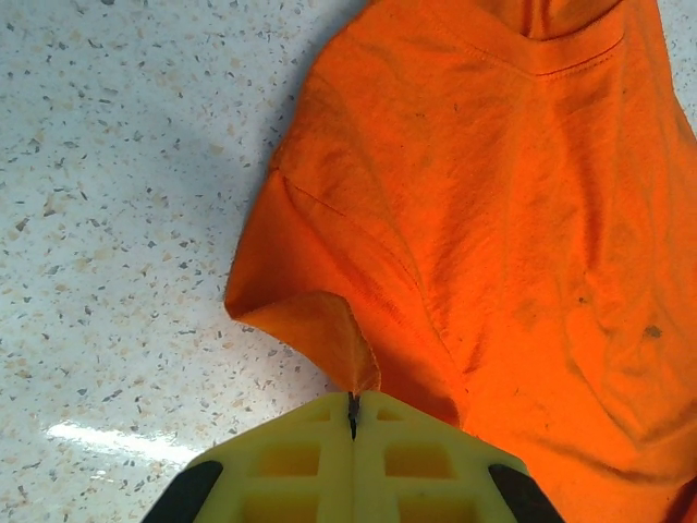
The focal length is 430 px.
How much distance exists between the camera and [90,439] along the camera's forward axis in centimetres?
15.5

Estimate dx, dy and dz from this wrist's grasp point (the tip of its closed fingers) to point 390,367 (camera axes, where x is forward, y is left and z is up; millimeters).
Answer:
(111, -19, -17)

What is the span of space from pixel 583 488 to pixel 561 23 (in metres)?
0.30

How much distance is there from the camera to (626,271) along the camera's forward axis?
28.4 cm

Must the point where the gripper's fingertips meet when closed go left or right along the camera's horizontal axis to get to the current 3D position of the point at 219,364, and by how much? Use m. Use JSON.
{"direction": "left", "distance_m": 0.055}

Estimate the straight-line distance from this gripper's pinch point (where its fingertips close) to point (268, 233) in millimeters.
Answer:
97

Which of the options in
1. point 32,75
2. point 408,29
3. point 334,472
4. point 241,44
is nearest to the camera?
point 334,472

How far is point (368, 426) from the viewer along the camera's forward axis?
73 mm

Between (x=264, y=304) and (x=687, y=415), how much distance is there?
1.299 ft

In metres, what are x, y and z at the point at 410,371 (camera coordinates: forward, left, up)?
(0.209, -0.030, -0.054)

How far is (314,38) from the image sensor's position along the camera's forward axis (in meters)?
0.18

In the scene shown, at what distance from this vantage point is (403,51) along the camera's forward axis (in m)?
0.19

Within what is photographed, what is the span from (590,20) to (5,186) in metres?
0.28

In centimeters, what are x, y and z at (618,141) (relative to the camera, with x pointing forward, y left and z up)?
(24.8, -15.9, 7.1)

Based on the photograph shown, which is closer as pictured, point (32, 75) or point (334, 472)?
point (334, 472)

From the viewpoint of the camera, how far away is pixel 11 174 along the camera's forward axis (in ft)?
0.45

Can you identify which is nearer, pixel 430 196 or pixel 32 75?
pixel 32 75

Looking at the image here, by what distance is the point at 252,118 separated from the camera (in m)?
0.17

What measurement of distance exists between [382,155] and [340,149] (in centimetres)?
2.6

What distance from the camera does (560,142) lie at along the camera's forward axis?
24.1cm

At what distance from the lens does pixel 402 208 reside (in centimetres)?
20.3

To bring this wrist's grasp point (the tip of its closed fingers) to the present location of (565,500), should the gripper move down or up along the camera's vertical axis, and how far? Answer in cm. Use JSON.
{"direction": "down", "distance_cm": 13.3}

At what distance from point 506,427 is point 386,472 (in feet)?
0.74

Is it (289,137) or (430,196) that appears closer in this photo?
(289,137)

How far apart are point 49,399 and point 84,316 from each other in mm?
31

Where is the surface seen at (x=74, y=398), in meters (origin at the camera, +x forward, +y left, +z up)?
(0.152, 0.099, -0.050)

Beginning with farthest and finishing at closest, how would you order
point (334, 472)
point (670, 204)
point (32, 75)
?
point (670, 204) → point (32, 75) → point (334, 472)
